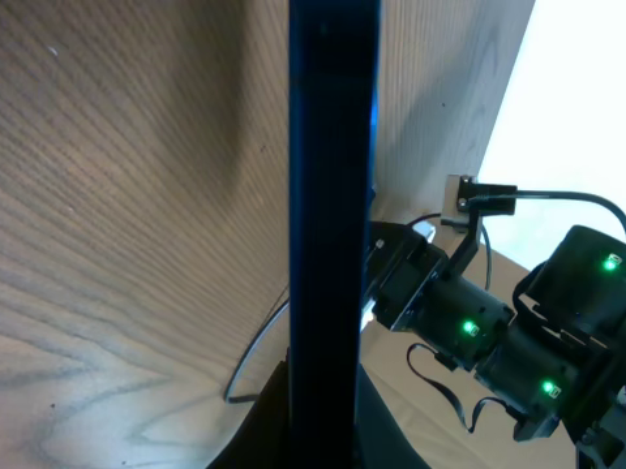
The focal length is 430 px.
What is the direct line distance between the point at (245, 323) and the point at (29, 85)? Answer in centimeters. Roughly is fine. I get 26 centimeters.
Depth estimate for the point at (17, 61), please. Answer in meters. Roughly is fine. The point at (17, 61) sits about 0.12 meters away.
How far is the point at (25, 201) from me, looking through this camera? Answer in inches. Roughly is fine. Depth: 6 inches.
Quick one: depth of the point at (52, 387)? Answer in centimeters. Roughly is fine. About 21 centimeters from the camera.
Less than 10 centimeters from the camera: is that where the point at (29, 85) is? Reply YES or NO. NO
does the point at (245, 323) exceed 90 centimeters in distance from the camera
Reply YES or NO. NO
